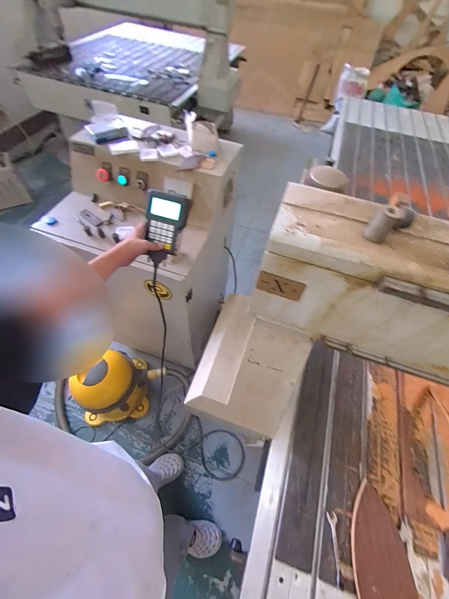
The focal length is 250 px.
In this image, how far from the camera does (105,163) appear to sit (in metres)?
0.862

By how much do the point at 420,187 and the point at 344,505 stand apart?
5.575ft

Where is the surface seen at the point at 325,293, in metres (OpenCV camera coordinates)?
(0.167, -0.010, 0.408)

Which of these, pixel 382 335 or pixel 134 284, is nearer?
pixel 382 335

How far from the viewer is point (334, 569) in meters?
0.555

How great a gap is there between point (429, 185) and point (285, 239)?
69.28 inches

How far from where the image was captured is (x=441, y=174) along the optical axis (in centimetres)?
155.0

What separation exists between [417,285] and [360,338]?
171mm

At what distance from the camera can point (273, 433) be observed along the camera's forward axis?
2.105 ft

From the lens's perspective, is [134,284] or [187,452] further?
[187,452]

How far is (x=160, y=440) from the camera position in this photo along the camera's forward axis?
4.294 feet

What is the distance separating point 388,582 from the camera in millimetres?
538

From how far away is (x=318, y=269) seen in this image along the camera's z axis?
0.374m

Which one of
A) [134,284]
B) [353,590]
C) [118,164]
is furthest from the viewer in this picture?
[134,284]

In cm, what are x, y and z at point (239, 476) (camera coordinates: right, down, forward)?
(7.4, 90.0, 125.9)

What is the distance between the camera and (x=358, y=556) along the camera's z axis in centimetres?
56.0

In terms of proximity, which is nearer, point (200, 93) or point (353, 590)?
point (353, 590)

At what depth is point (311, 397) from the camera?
76.4cm

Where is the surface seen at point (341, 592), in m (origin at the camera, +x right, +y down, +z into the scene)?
(0.254, 0.635, 0.535)

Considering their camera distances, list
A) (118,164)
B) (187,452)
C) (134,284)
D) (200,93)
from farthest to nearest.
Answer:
1. (200,93)
2. (187,452)
3. (134,284)
4. (118,164)

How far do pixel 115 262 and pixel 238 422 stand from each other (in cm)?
52.2

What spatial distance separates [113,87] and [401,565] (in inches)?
118.70

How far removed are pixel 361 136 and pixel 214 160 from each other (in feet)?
4.717
